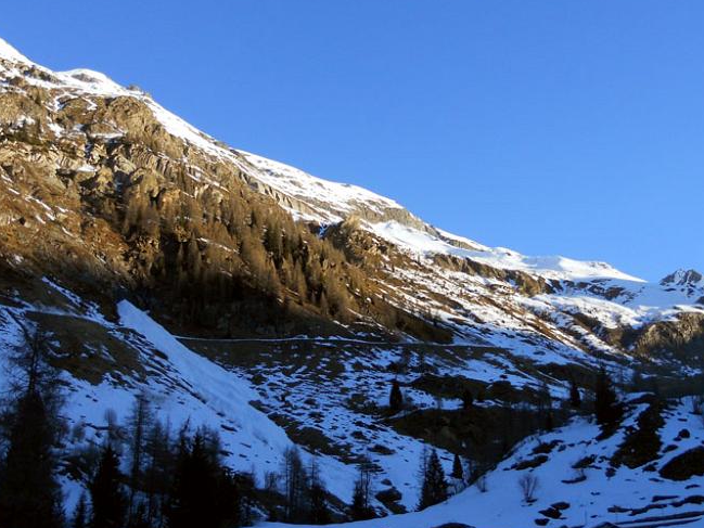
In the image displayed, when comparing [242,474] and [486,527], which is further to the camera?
[242,474]

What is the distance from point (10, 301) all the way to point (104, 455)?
44.9m

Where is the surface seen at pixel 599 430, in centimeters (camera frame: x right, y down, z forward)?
(2076, 1412, 5321)

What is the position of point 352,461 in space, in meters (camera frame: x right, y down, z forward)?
(-0.07, 24.69, 77.32)

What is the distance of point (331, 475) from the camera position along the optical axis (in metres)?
68.1

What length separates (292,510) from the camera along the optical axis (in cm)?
5256

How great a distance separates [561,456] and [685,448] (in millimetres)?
9058

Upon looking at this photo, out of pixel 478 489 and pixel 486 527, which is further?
pixel 478 489

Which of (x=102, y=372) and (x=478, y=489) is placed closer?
(x=478, y=489)

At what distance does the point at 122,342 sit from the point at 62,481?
3866 cm

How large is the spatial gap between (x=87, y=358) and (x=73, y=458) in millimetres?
24190

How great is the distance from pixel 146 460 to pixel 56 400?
27.8 ft

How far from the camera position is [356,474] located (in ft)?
236

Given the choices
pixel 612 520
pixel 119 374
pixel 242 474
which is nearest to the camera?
pixel 612 520

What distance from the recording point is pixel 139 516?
130 feet

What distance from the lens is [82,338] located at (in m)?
70.0

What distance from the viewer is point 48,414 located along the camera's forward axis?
41.6m

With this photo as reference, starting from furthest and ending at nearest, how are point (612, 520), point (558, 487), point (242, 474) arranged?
point (242, 474), point (558, 487), point (612, 520)

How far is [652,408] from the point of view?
51.9m

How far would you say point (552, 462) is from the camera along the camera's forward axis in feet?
163

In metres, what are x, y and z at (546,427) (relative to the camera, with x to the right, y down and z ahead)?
(22.38, 19.02, 72.86)

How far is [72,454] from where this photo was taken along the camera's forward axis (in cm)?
4407

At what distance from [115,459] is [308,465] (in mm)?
31096
